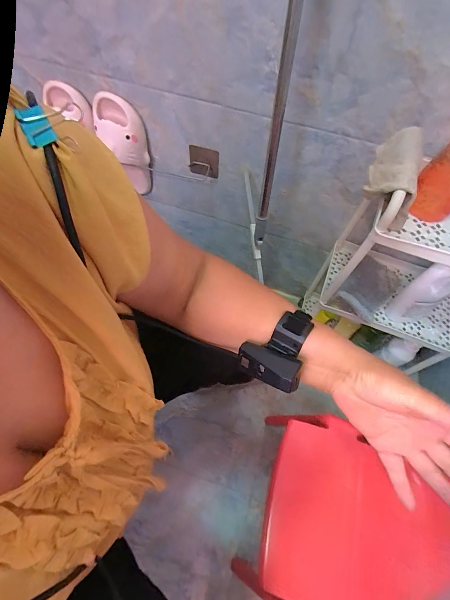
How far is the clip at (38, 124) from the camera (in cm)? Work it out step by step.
Endpoints: (26, 107), (46, 146)
Physical span ≈ 2.6 cm
Apparent span = sqrt((46 - 26)^2 + (146 - 107)^2) = 44 px
Focal length ≈ 300 px
Depth = focal length * physical span / apparent span = 300 * 2.6 / 44 = 17.7 cm
